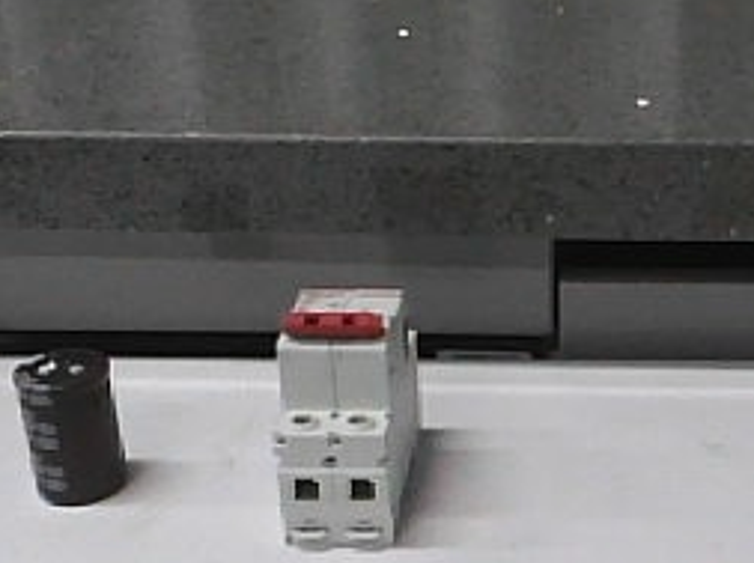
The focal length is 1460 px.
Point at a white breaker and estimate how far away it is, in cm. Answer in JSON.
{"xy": [347, 347], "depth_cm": 46.2}
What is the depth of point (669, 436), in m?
0.54
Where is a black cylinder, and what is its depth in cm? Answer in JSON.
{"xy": [70, 415], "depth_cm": 48.2}
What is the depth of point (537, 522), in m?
0.49
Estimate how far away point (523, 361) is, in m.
0.59
